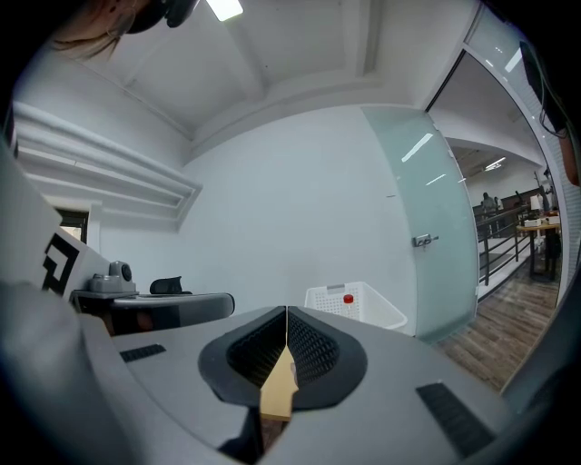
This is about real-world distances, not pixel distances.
A straight line from the spot at column 305, row 242 to the spot at column 210, row 214 would be 103.5 centimeters long.
A straight line from the spot at column 365, row 263 to the spot at column 353, row 196 would be 54.9 centimeters long.
A straight line from the spot at column 265, row 197 to the spot at column 372, row 237 would be 96.8 centimeters long.
From the camera's viewpoint, the closer of the spot at column 210, row 214 and the spot at column 372, row 237 is the spot at column 372, row 237.
Of the spot at column 265, row 197 and the spot at column 365, row 263, the camera is closer to the spot at column 365, row 263.
From where the picture was taken, the spot at column 380, row 246 is about 97.1 centimeters away.
In this image, the depth of the spot at column 353, row 196 is roughly 103.3 centimeters.
As far as I can tell, the spot at column 305, row 242 is 111.1 centimeters from the camera.
